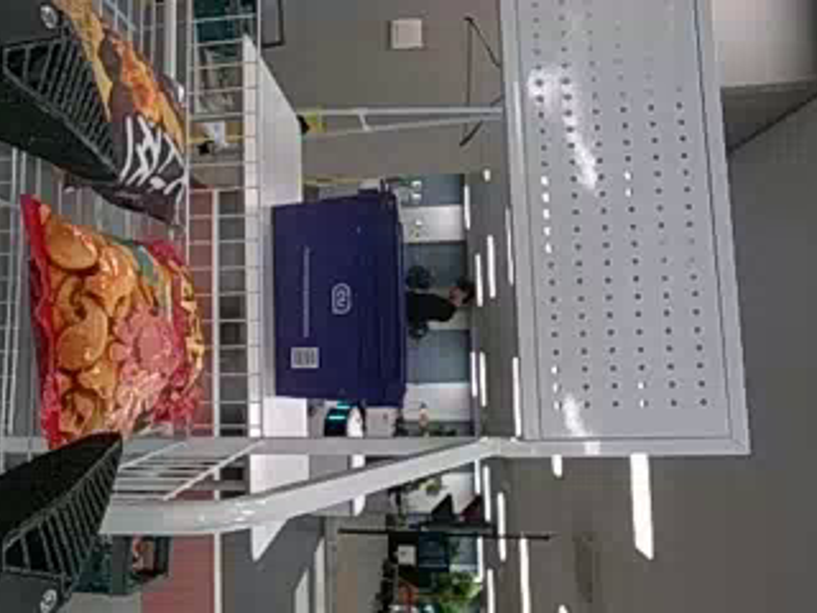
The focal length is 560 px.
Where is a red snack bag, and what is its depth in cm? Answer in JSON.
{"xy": [105, 328], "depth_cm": 33.0}
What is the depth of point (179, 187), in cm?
47.2
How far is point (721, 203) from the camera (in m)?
0.505
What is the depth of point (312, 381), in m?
1.382
